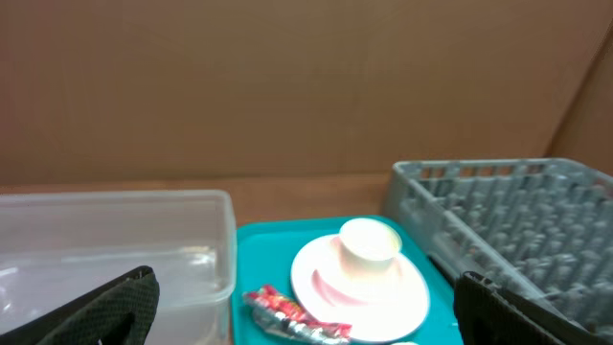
Query: The snack wrapper @ (x=282, y=317) is the target. Which way does the pale pink plate @ (x=384, y=321) have to move in the image to reach it, right or left?
Result: left
Query: As seen in this image, should the gripper go up or down to move toward the snack wrapper @ (x=282, y=317)?
Result: down
